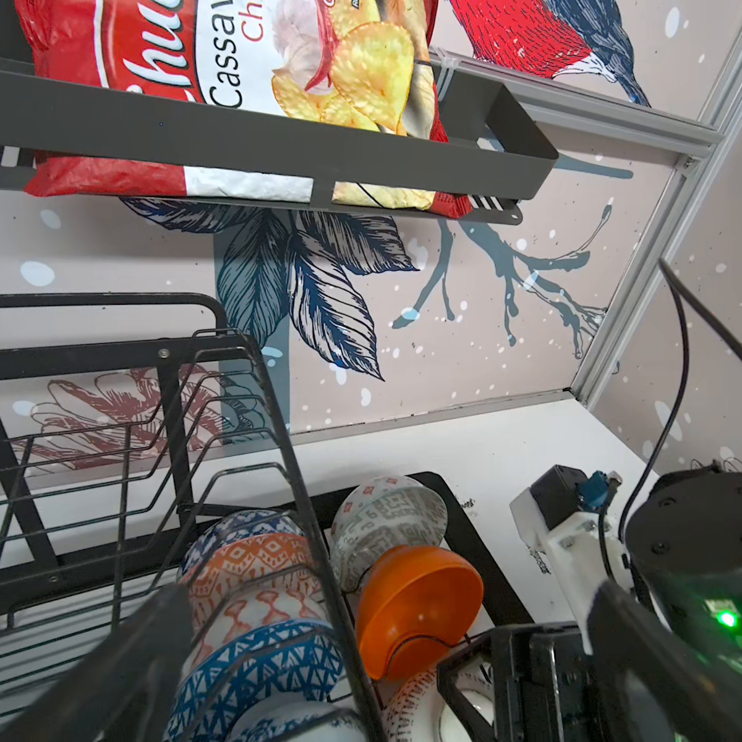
Could the gripper sweep through the whole right half of the photo and hit the part of the dish rack @ 52,645?
Answer: no
With columns numbered from the left edge, is the column shift that would bring the dish rack @ 52,645 to the centre positive or negative?
Answer: positive
